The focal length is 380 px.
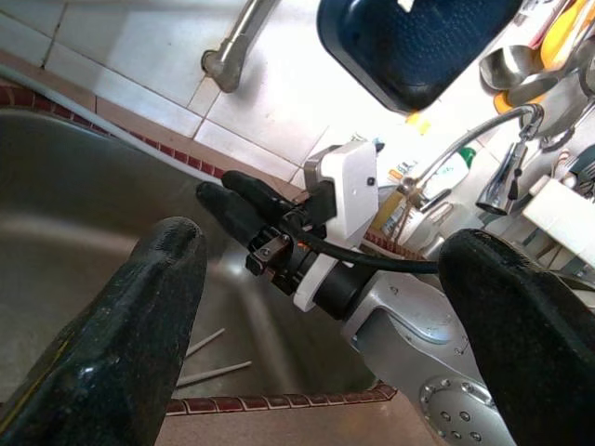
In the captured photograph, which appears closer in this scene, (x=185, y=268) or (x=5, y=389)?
(x=185, y=268)

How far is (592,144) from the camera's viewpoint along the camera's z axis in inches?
32.78

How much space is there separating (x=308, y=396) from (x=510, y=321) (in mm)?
232

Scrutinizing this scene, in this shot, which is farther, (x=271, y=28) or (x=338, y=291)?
(x=271, y=28)

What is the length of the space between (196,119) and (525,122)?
1.794 feet

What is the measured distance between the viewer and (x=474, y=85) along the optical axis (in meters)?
0.708

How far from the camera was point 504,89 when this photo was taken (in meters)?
0.693

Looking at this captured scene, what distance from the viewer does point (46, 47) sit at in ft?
1.338

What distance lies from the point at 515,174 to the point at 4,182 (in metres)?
0.667

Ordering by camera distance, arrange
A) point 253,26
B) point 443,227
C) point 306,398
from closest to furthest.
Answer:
point 306,398, point 253,26, point 443,227

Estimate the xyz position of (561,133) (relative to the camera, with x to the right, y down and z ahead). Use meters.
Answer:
(0.586, -0.201, 0.826)

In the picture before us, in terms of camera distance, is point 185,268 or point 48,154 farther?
point 48,154

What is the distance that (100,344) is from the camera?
5.6 cm

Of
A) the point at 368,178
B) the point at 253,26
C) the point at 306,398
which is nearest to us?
the point at 368,178

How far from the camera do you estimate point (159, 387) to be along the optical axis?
71 mm

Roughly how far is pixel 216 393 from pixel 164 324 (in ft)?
1.300

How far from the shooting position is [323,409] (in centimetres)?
27.4

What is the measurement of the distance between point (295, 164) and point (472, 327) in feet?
1.906

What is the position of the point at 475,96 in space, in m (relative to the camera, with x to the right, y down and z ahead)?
(0.346, -0.250, 0.729)

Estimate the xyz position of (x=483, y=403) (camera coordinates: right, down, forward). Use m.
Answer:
(0.098, 0.096, 0.197)

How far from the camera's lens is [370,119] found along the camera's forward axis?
66.2 centimetres

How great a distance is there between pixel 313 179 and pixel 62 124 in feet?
1.019

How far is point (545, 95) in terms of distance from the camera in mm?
728
